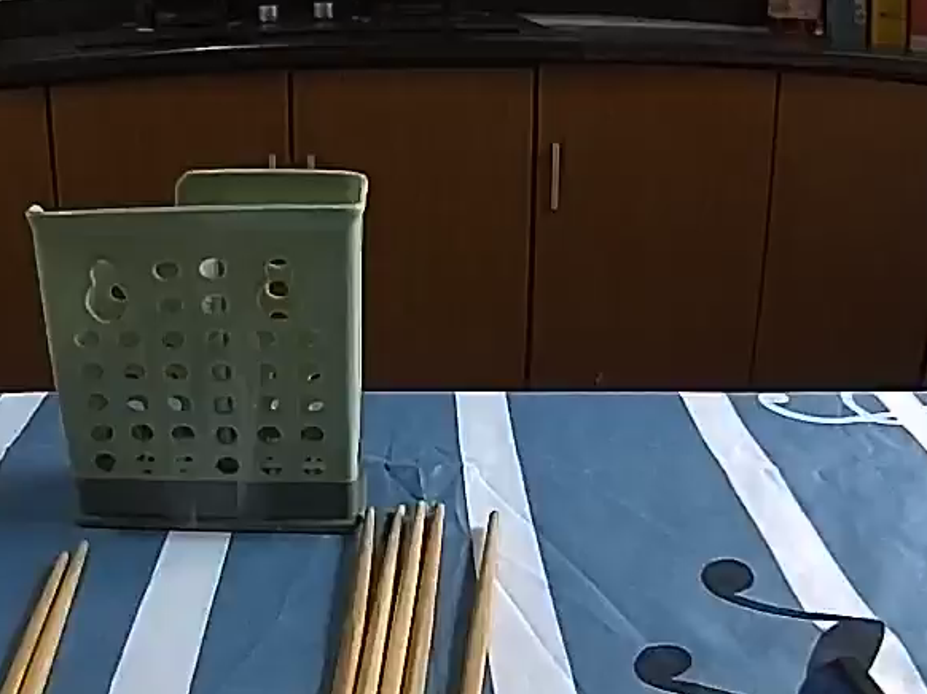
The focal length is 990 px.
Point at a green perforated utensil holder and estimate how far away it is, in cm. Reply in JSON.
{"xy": [209, 319], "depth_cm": 38.4}
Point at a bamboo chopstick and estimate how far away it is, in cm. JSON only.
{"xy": [483, 599], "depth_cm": 37.4}
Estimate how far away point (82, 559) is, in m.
0.392
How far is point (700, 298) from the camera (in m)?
1.631
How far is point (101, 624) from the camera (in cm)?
36.1
